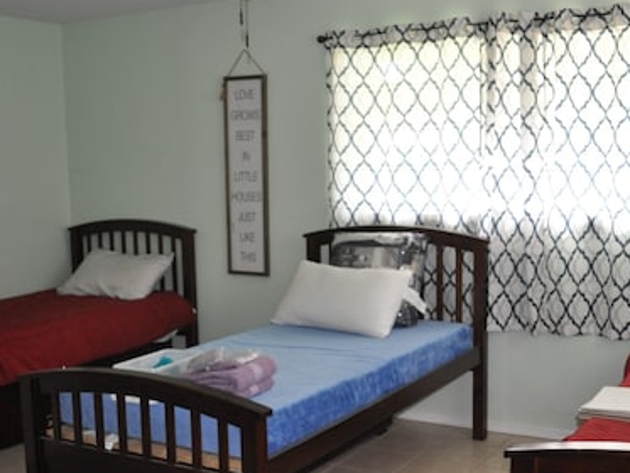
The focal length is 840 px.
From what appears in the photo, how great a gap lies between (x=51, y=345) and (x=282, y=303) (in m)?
1.22

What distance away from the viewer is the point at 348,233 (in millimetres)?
4616

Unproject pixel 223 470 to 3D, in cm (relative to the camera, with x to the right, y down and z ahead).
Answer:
(-29, 74, 265)

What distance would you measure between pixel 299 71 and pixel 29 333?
2058mm

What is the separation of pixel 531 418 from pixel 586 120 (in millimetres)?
1566

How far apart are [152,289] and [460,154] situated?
2115mm

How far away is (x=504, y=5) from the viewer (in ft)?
13.8

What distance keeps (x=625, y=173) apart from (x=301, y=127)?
6.12 feet

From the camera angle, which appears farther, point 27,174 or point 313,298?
point 27,174

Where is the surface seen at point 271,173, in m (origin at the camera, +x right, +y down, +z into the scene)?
(-0.26, -0.38, 5.01)

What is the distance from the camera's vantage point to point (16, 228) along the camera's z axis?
219 inches

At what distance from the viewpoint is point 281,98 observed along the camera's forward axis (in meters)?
4.95

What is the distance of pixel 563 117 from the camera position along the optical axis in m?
4.07

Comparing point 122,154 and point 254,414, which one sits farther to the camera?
point 122,154

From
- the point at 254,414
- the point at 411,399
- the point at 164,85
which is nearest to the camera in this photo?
the point at 254,414

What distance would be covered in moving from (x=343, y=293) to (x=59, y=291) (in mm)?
2238

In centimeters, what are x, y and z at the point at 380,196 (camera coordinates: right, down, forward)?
(36, -22, 459)

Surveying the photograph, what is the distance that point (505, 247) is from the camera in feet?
13.9

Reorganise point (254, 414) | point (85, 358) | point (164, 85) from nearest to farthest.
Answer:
point (254, 414) → point (85, 358) → point (164, 85)

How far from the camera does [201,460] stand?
2.71m

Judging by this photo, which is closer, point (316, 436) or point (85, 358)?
point (316, 436)

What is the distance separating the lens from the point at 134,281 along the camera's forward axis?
5084 mm

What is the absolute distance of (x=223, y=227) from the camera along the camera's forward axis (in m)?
5.23
